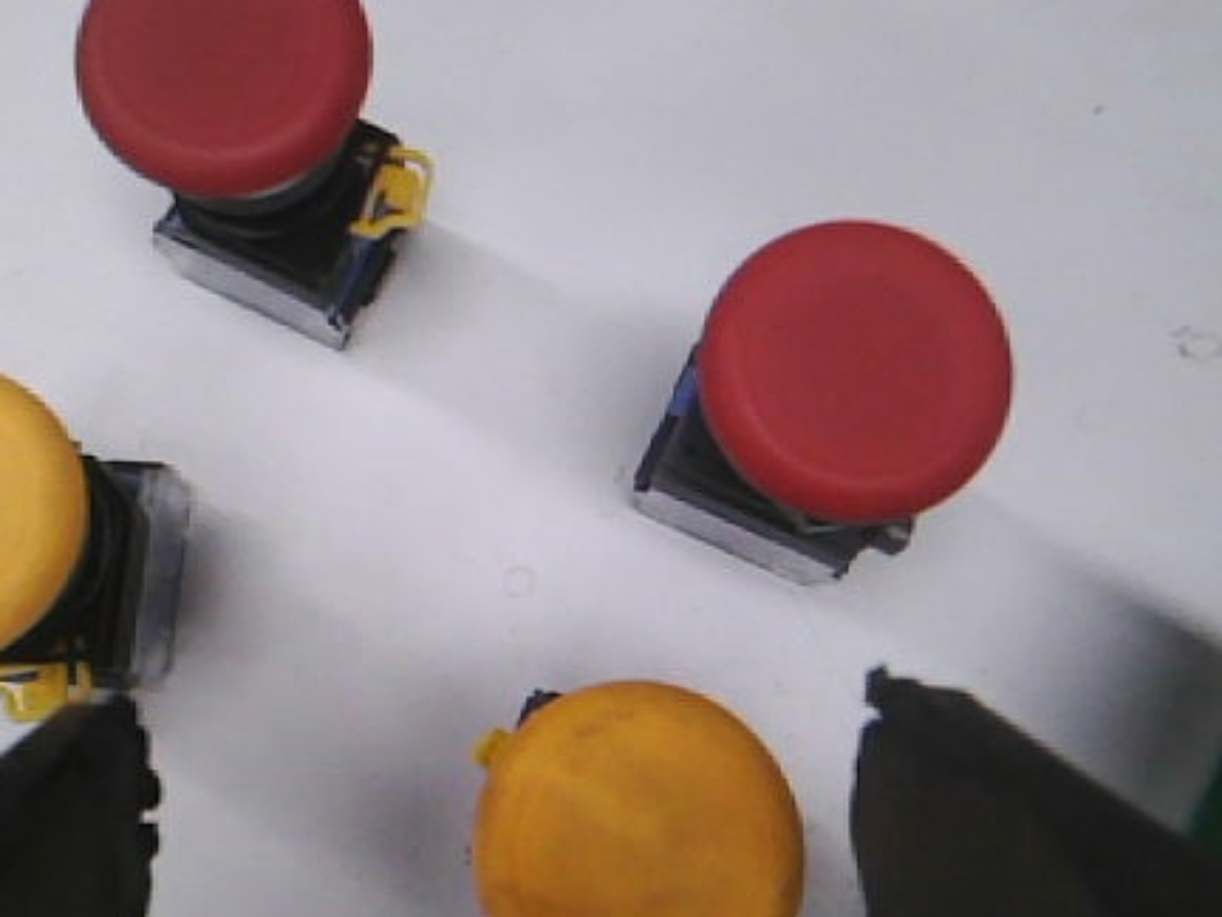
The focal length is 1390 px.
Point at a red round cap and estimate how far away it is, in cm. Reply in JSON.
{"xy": [224, 41], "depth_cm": 18.0}
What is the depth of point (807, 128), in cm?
25.9
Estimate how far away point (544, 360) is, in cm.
24.9
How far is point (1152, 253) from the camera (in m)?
0.254
